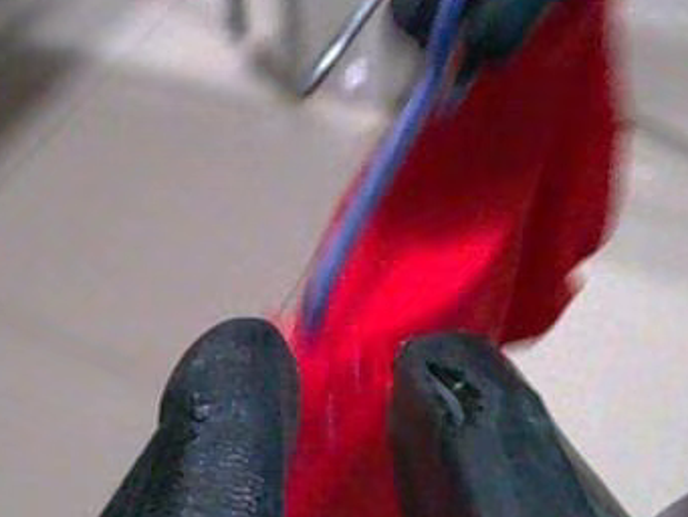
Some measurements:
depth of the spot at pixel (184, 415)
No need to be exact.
0.07 m

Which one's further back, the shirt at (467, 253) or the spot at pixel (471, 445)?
The shirt at (467, 253)

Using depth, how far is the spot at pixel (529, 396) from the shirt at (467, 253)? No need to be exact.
0.12 m

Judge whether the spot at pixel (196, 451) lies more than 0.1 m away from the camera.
No

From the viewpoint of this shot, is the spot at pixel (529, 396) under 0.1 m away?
Yes

